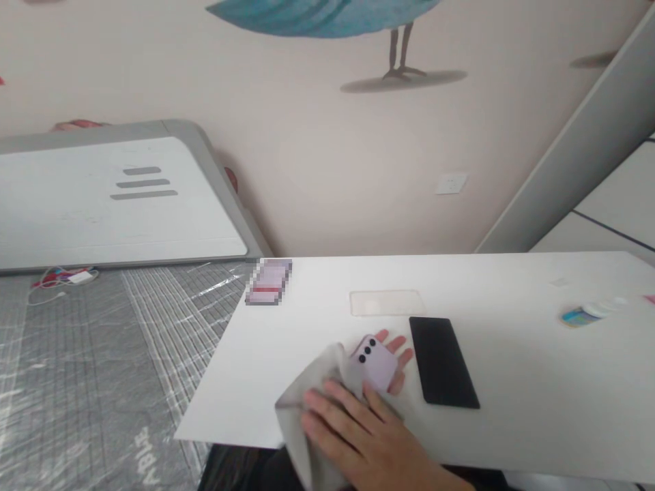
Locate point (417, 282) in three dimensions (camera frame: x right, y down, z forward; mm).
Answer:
(200, 111, 485)

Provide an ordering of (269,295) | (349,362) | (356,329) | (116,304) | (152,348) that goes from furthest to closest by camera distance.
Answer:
(116,304), (152,348), (269,295), (356,329), (349,362)

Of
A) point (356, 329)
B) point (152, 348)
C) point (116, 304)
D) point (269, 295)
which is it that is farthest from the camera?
point (116, 304)

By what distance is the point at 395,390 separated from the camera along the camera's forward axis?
27.8cm

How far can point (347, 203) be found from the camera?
0.779 meters

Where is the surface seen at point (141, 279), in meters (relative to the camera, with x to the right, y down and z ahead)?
(-0.730, 0.180, 0.842)

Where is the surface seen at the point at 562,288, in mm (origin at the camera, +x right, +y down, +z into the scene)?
(473, 115, 437)

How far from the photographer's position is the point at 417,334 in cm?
38.1

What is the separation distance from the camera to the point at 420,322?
396 millimetres

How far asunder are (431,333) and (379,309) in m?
0.104

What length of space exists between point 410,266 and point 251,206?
1.962ft

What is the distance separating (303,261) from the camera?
0.575 m

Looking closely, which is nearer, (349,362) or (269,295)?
(349,362)

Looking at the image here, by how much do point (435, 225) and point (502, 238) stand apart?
0.286 metres

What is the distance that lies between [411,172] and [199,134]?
2.125ft

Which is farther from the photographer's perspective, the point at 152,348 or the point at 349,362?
the point at 152,348

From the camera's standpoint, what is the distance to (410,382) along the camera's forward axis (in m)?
0.330

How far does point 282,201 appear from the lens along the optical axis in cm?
77.4

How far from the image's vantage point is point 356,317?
1.410ft

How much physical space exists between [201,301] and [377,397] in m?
0.673

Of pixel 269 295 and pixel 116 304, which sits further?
pixel 116 304

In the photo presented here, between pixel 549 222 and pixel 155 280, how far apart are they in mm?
1441

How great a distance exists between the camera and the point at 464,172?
30.42 inches
